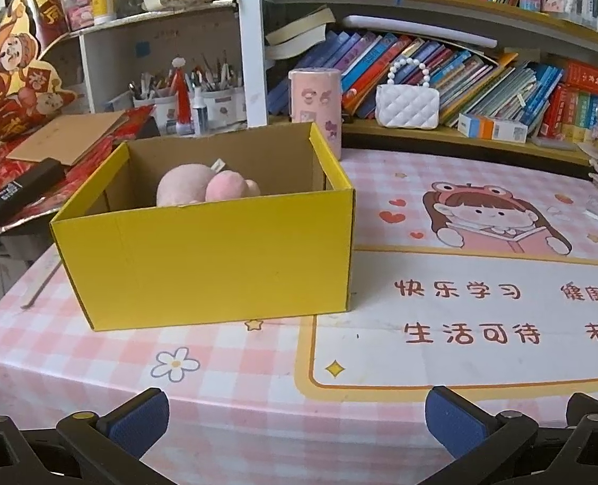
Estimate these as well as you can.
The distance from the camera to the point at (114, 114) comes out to 76.6 centimetres.
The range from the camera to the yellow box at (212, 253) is 30.6 centimetres.
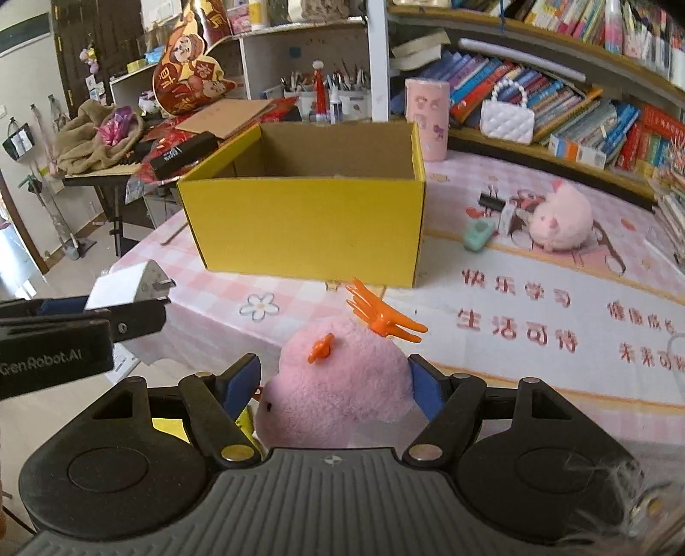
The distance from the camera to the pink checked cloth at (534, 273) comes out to 33.3 centimetres.
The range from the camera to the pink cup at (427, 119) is 53.4 centimetres.
